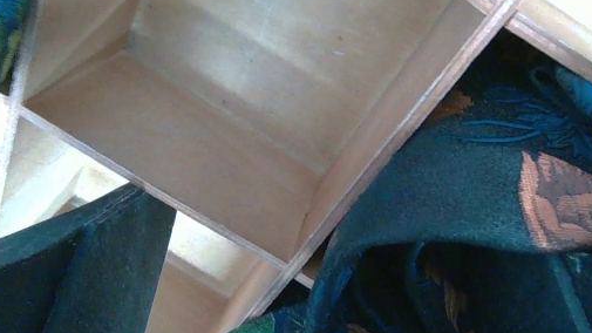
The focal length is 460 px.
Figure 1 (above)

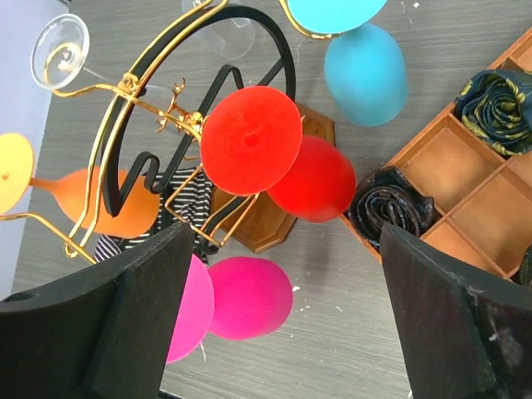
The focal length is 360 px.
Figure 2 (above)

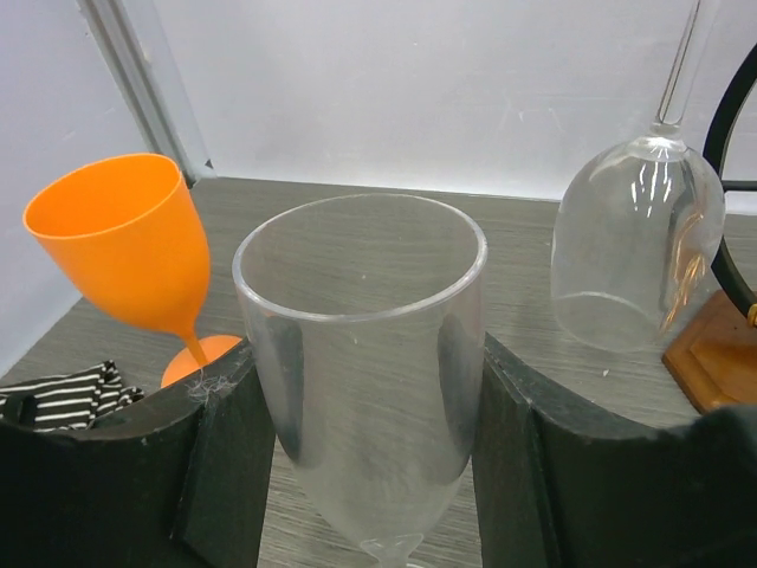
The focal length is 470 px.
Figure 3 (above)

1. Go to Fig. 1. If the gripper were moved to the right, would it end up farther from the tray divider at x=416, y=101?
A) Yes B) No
B
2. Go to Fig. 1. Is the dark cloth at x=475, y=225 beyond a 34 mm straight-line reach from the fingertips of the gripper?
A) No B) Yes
B
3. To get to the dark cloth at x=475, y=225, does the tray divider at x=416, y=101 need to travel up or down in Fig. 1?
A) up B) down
B
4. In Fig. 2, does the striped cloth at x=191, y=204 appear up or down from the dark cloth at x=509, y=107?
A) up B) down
B
